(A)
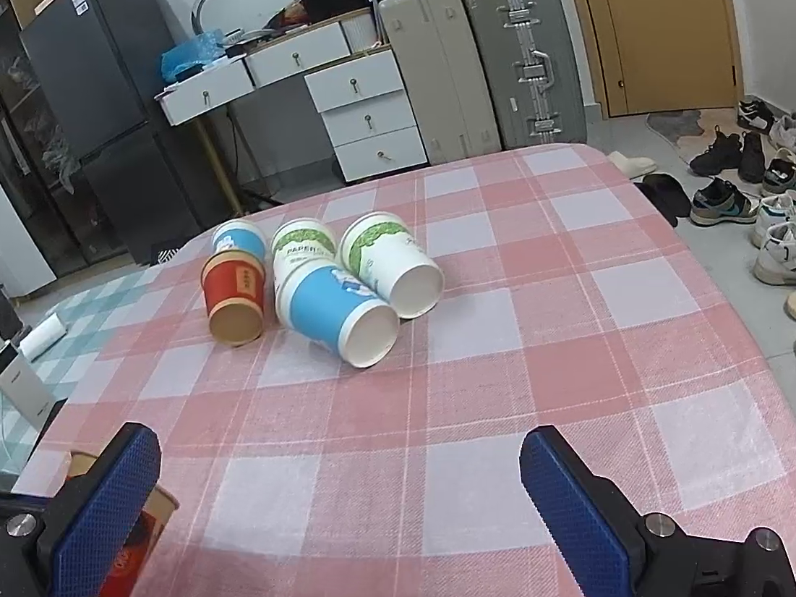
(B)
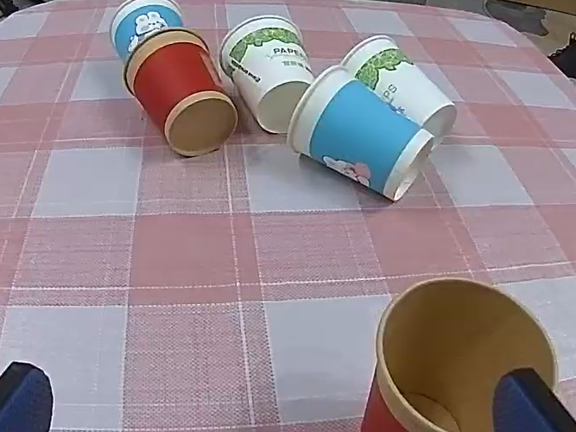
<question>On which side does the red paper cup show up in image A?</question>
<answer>left</answer>
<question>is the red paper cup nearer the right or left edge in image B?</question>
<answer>left</answer>
